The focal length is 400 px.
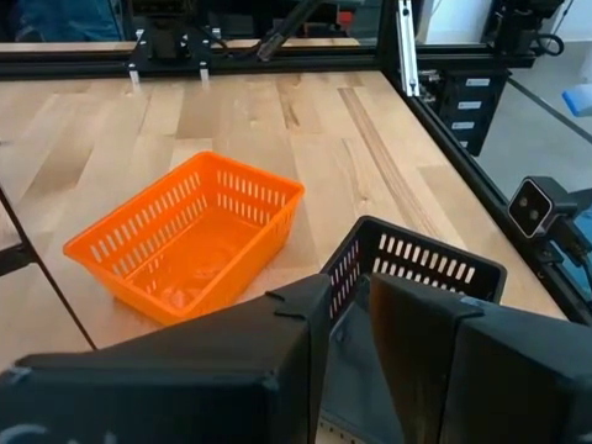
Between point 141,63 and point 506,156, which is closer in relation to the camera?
point 141,63

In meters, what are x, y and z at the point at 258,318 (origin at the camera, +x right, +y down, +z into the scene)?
(-0.006, 0.015, 0.062)

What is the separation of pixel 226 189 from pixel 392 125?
29.1 cm

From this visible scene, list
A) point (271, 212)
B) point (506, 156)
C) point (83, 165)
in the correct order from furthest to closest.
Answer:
point (506, 156)
point (83, 165)
point (271, 212)

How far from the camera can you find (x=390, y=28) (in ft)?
2.216

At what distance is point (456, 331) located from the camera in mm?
61

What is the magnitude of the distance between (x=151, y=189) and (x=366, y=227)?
0.183 meters

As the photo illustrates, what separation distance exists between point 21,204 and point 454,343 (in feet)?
1.554

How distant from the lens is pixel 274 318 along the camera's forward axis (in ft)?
0.205

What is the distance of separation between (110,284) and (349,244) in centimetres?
17.8

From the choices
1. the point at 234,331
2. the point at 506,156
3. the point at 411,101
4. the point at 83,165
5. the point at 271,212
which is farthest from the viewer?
the point at 506,156

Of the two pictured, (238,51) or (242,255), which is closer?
(242,255)

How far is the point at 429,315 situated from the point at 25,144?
57.8 centimetres

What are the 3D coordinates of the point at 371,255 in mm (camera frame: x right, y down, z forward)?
(64, 29, 332)

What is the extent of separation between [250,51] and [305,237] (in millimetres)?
453

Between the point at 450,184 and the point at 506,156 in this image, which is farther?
the point at 506,156

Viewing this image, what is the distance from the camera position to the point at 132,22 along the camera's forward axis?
0.607 meters

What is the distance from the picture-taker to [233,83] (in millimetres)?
660

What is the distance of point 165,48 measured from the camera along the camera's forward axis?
642 mm

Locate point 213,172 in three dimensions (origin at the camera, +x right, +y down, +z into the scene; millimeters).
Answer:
(-78, -48, 389)

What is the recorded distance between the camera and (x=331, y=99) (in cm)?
62.7

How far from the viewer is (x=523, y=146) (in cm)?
221.5

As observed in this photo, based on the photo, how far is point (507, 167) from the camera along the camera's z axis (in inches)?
79.64
